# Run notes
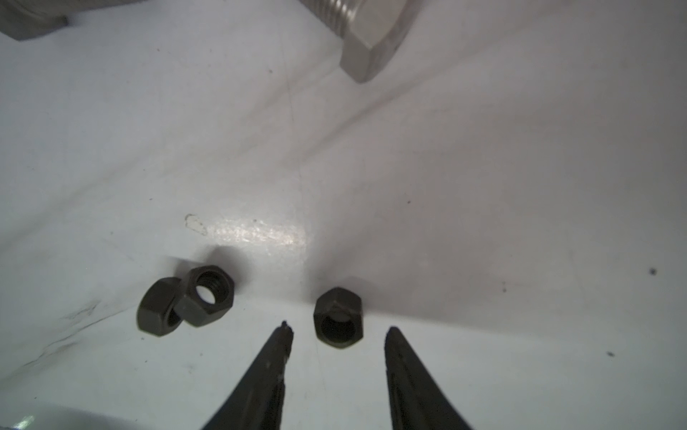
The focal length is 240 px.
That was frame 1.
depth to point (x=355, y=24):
6.1 centimetres
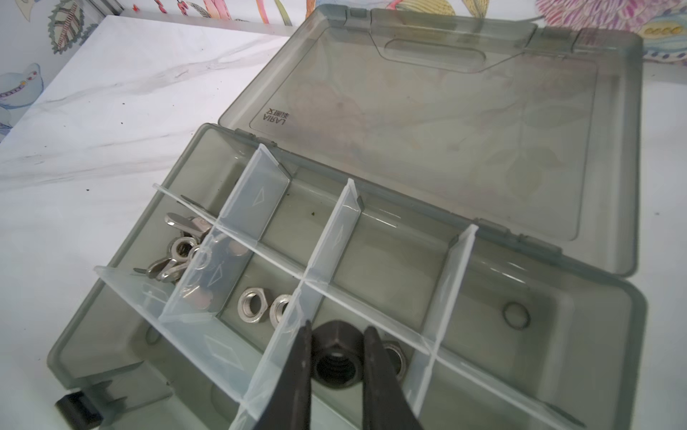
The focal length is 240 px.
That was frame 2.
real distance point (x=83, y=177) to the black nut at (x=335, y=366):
39.3 centimetres
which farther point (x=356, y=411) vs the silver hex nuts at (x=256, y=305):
the silver hex nuts at (x=256, y=305)
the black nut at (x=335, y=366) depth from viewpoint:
7.3 centimetres
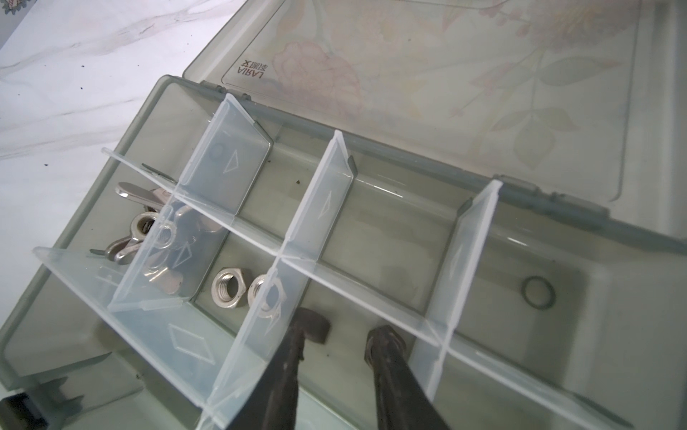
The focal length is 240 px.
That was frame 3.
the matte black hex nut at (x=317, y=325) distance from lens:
14.2 centimetres
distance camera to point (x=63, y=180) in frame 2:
30.5 centimetres
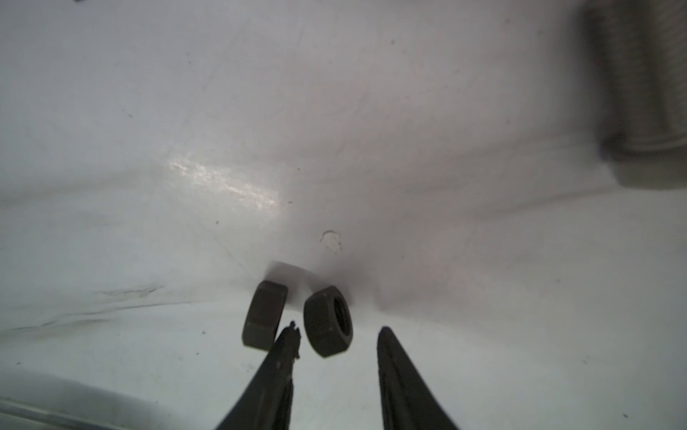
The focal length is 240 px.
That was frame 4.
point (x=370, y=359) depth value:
12.1 centimetres
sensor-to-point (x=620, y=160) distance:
6.7 centimetres
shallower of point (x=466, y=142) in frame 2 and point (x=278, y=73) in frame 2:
point (x=466, y=142) in frame 2
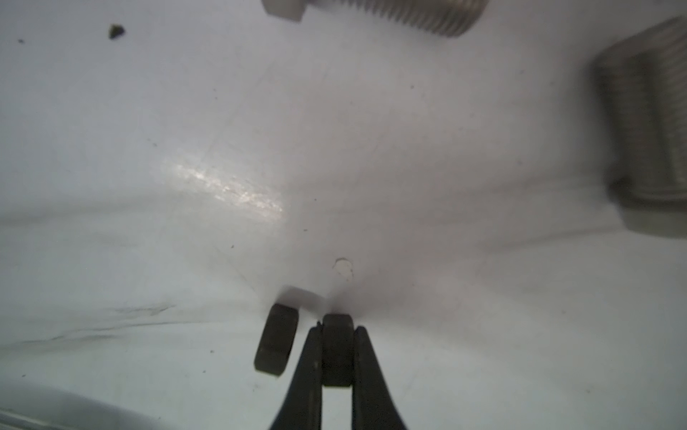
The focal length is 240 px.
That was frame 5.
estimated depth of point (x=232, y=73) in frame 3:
20.0 centimetres
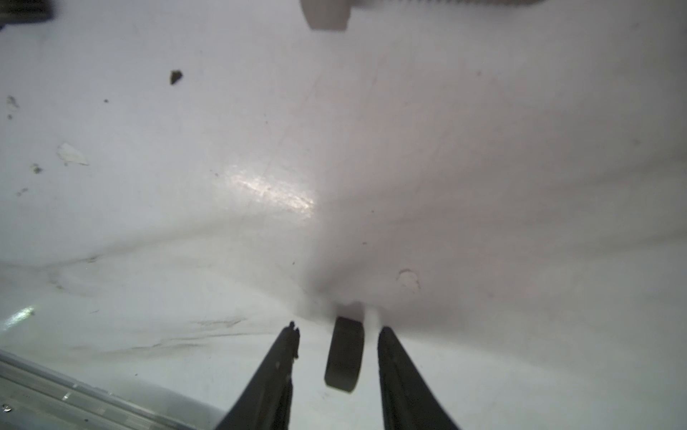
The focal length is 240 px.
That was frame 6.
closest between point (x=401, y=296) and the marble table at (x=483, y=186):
the marble table at (x=483, y=186)
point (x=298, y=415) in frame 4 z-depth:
14.2 centimetres
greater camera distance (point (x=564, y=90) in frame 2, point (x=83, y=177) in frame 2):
point (x=83, y=177) in frame 2
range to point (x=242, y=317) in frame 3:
16.1 centimetres
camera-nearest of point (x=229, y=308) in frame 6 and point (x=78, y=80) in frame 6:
point (x=78, y=80) in frame 6
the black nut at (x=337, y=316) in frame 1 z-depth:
10.5 centimetres
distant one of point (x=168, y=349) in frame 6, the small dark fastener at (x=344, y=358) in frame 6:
point (x=168, y=349) in frame 6
